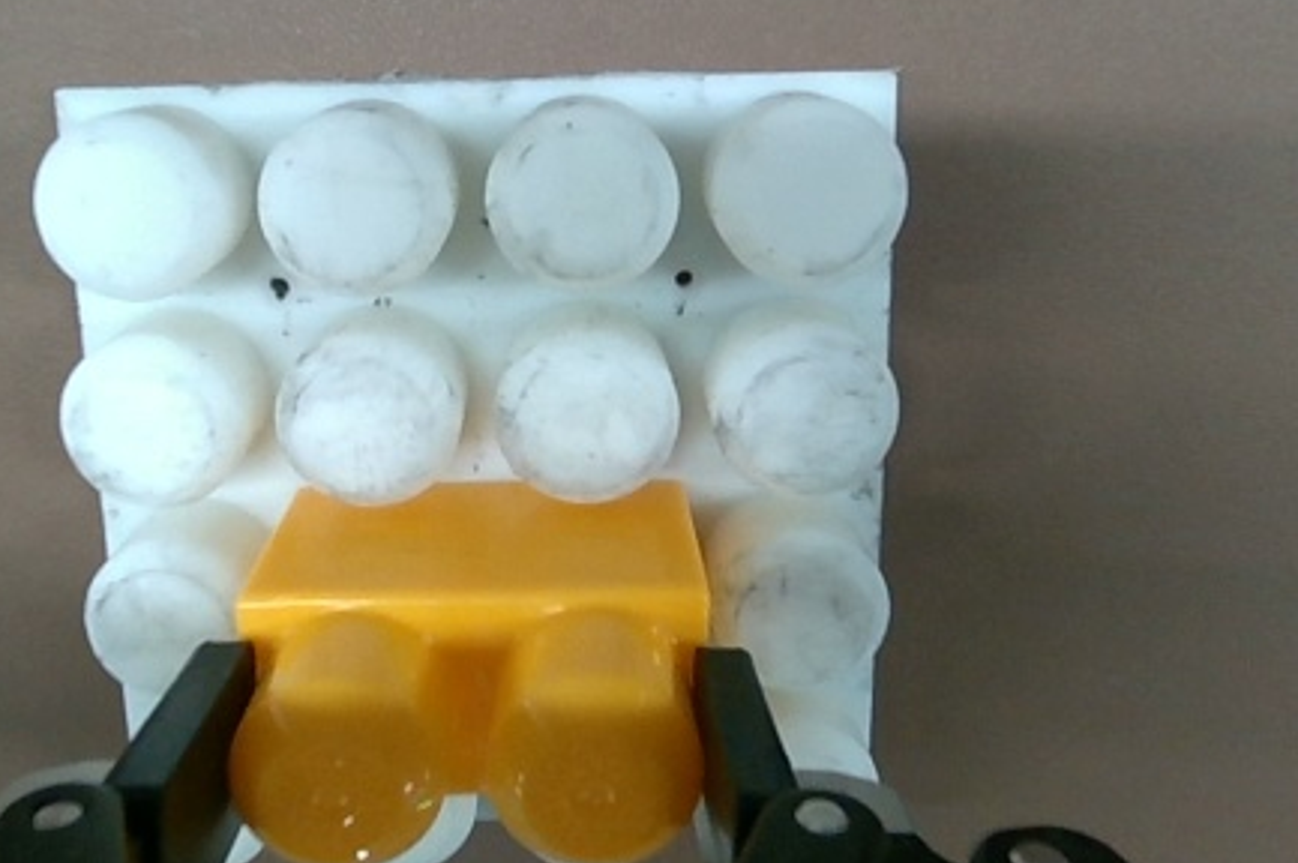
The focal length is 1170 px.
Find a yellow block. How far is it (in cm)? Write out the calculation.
Position in the image: (487, 639)
Edges: (262, 675), (687, 675)
Apparent span = 687 - 262 = 425 px
True span ≈ 5.2 cm
Depth = focal length × true span / apparent span = 1170 × 5.2 / 425 = 14.3 cm
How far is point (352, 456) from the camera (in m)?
0.167
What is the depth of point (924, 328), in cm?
19.0
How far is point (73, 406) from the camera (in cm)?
17.4
